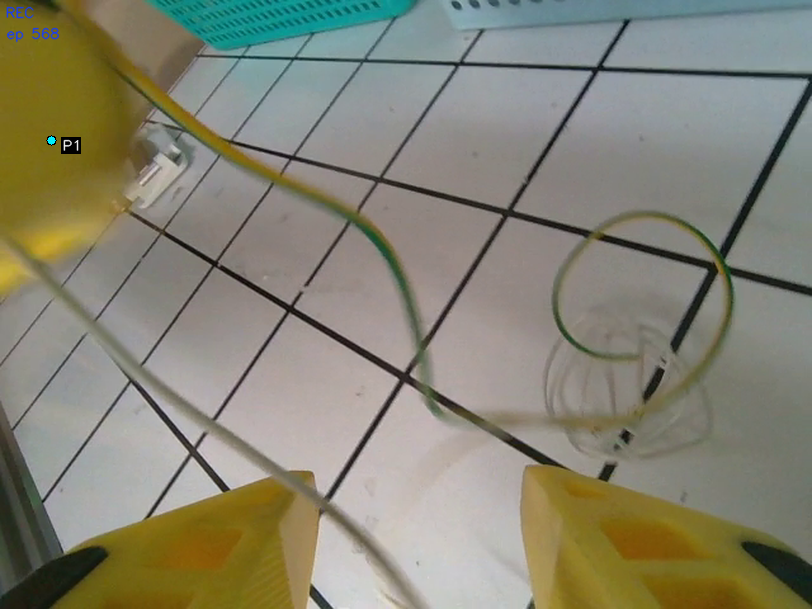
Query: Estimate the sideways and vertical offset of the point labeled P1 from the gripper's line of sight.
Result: That's 3.8 centimeters left and 6.5 centimeters up.
